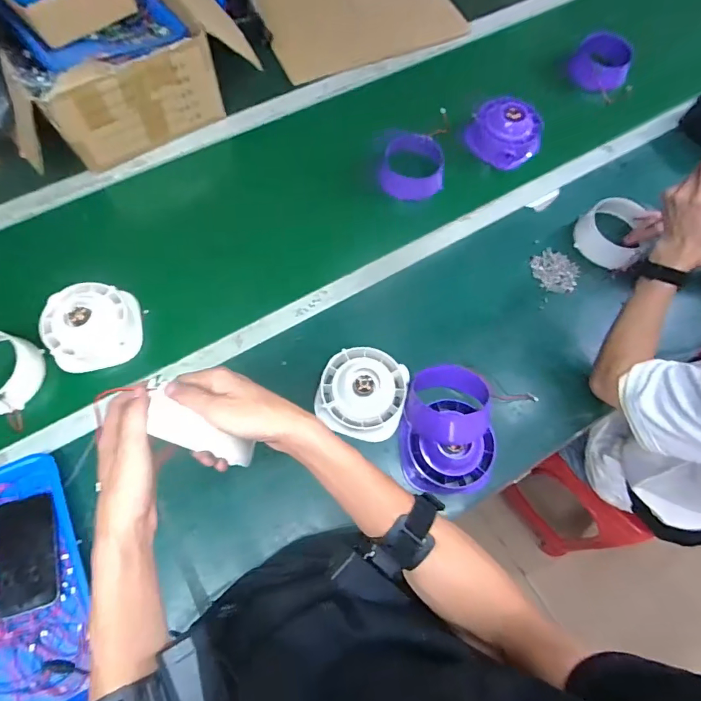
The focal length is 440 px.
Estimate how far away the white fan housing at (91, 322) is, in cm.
71.5
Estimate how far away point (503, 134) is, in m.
0.859
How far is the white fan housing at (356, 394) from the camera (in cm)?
69.6
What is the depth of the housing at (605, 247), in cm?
82.5
